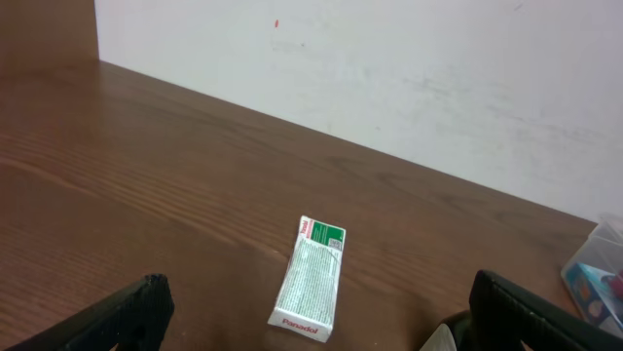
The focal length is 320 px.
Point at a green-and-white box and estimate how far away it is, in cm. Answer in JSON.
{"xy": [304, 312], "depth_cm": 25.1}
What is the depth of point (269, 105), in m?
0.619
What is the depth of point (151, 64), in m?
0.630
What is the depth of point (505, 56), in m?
0.496
